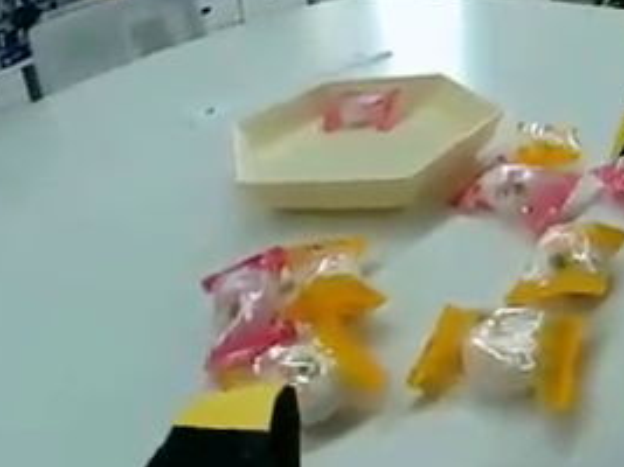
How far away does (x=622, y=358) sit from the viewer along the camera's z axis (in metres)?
0.17

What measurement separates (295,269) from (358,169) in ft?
0.45

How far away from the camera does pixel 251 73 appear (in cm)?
69.9

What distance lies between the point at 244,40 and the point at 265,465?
0.97 meters

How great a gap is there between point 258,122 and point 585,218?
0.924ft

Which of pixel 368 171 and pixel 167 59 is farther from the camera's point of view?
pixel 167 59

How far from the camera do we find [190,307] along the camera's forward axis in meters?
0.28

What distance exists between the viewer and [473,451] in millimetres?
167

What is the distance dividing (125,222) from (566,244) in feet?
1.09

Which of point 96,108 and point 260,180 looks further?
point 96,108

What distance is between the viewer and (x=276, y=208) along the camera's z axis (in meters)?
0.35

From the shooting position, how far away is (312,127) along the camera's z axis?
44.5cm

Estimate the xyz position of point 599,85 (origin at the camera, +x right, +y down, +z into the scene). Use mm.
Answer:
(284, -147, 418)

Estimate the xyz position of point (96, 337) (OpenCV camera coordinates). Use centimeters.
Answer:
(-13.6, 6.5, 27.8)

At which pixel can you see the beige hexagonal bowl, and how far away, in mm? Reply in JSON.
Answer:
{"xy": [354, 194], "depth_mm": 302}

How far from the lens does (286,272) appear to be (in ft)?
0.85

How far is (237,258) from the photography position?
31.5 cm

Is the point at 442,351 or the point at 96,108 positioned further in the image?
the point at 96,108

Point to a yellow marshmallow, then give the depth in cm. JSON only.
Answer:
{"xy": [505, 349], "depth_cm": 17.5}
